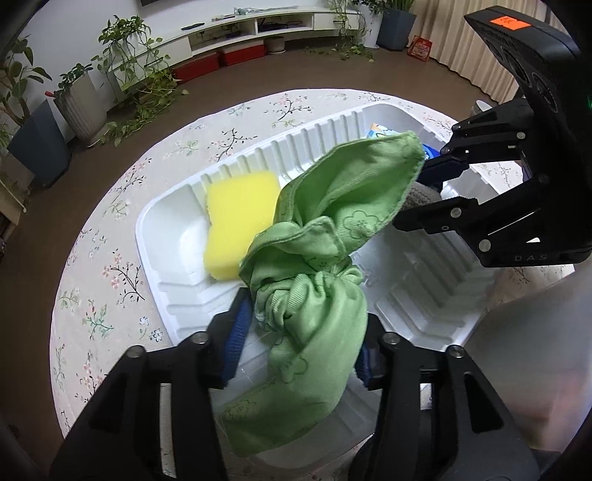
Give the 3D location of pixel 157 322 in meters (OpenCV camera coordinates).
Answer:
(-0.094, 0.059, 0.129)

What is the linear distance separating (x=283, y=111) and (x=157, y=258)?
0.659ft

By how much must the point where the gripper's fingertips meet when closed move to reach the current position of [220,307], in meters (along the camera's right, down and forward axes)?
(-0.046, 0.010, 0.004)

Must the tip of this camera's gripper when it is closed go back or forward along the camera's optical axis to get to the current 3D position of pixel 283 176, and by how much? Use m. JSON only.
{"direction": "forward", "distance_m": 0.051}

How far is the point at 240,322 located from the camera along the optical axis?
0.295 feet

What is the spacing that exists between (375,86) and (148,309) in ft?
5.114

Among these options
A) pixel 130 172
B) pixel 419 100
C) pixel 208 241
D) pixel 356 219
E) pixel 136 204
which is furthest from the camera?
pixel 419 100

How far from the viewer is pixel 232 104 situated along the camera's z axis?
101.8 centimetres

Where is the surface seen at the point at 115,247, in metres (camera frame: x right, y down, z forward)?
(-0.156, 0.009, 0.154)

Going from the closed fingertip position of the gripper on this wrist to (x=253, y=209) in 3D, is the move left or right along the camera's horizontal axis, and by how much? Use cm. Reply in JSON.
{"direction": "left", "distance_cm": 2.5}

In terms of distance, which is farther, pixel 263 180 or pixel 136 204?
pixel 136 204

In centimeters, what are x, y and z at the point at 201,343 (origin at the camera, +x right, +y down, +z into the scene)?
(-3.3, 3.8, 7.1)

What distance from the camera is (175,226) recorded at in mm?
151

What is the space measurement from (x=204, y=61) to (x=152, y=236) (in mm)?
1682

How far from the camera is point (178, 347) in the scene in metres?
0.066

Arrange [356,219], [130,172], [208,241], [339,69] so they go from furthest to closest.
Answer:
[339,69]
[130,172]
[208,241]
[356,219]

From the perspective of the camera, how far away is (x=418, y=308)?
0.132 metres

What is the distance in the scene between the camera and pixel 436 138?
18.0 centimetres

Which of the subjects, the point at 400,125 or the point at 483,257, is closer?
the point at 483,257

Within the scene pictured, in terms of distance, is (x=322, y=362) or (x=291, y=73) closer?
(x=322, y=362)

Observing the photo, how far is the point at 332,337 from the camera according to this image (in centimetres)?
6.8

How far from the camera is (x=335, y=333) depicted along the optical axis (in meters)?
0.069

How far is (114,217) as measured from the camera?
0.168 m

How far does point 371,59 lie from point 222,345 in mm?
2158

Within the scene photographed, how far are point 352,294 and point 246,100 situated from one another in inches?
48.47

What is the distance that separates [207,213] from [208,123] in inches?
5.10

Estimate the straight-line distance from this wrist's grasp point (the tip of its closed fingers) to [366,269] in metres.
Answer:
0.052
